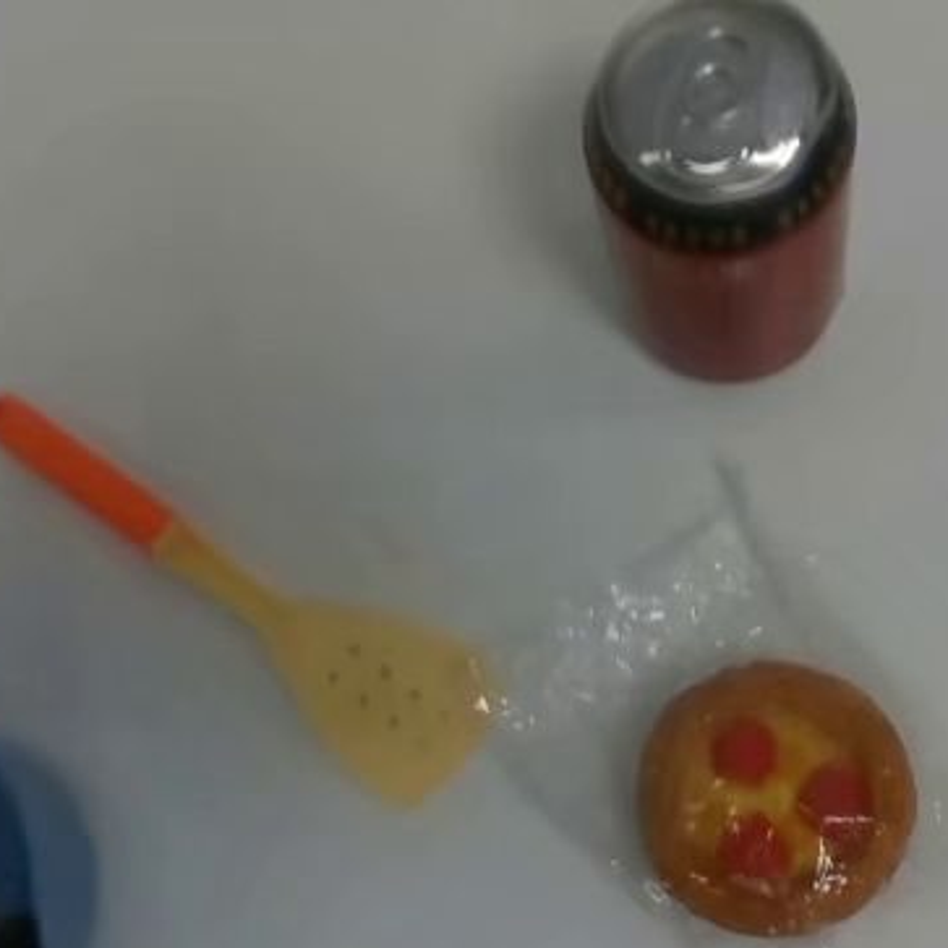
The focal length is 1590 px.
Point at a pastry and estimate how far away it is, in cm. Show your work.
Pixel: (776, 795)
Edge pixels: (641, 799), (915, 799)
Apparent size = 915 - 641 = 274 px
Actual size ≈ 7.1 cm
Depth = focal length · actual size / apparent size = 1590 · 7.1 / 274 = 41.2 cm
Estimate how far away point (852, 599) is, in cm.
45.2
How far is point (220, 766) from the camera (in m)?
0.45
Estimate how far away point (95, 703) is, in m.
0.46
